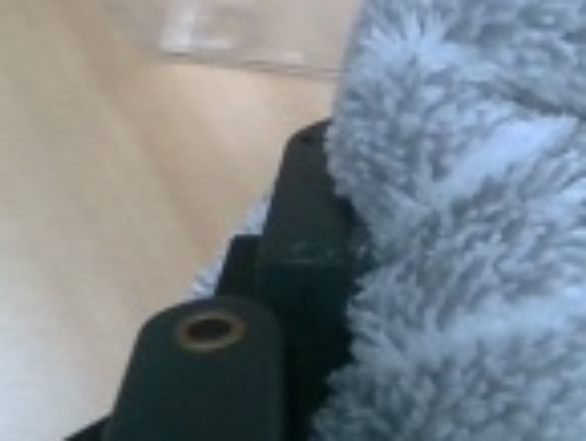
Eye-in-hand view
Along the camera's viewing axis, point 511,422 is seven centimetres out.
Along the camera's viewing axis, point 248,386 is seven centimetres out.
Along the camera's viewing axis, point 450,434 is seven centimetres out.
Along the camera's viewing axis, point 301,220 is nine centimetres out.
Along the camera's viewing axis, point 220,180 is twenty-two centimetres out.
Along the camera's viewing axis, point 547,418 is seven centimetres out.
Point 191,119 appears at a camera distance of twenty-two centimetres.
